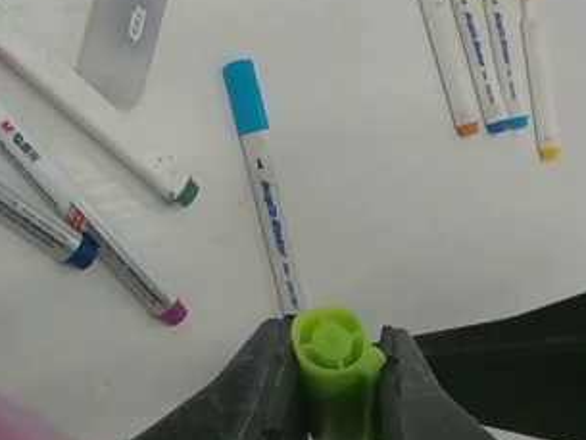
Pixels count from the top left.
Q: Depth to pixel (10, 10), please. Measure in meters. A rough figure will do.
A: 0.26 meters
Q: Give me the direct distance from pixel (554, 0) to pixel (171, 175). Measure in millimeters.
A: 355 millimeters
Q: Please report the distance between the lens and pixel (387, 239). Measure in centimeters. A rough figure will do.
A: 37 centimeters
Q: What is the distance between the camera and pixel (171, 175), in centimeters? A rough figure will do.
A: 28 centimeters
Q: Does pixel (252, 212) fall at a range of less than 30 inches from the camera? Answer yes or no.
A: Yes
